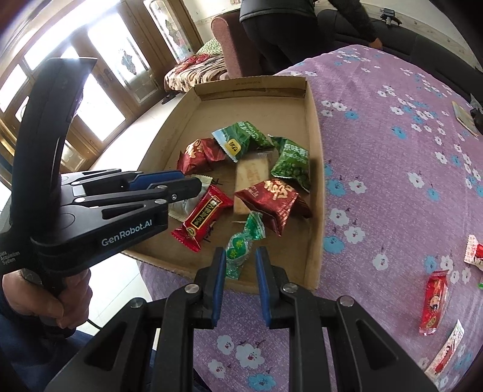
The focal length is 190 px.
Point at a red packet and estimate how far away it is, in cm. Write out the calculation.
Pixel: (208, 208)
Edges: (183, 244), (224, 193)
Size in the image = √((224 − 183)² + (244 − 193)²) = 65 px
True size ≈ 6.4 cm
Depth = focal length × true size / size in the image = 190 × 6.4 / 65 = 18.7 cm
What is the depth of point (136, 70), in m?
1.929
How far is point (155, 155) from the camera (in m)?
0.228
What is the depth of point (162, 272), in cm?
17.9
